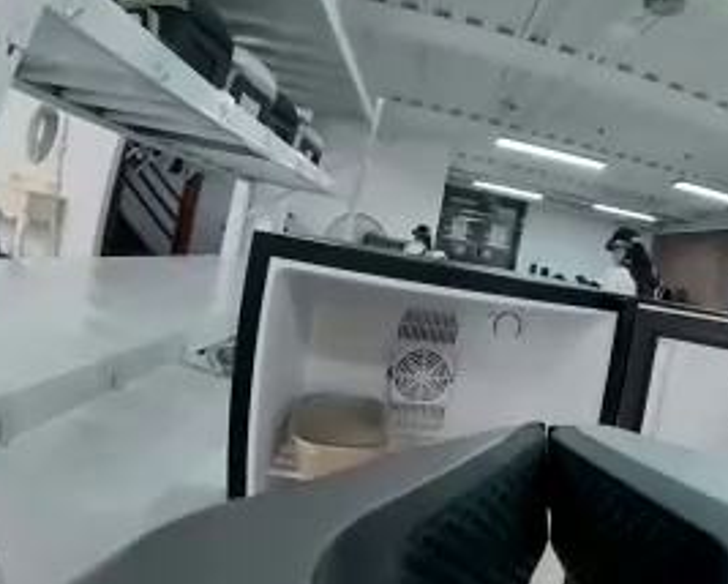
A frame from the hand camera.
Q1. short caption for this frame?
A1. Wrist view of an open appliance

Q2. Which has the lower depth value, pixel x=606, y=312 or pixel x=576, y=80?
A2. That would be pixel x=606, y=312.

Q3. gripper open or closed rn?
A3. Closed, or very nearly

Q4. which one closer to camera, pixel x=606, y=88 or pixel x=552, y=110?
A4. Pretty sure it's pixel x=606, y=88.

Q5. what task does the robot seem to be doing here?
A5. It seems to be putting a container into a small fridge or taking one out.

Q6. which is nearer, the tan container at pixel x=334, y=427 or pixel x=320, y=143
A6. The tan container at pixel x=334, y=427 is closer.

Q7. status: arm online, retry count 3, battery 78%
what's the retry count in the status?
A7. The retry count is 3.

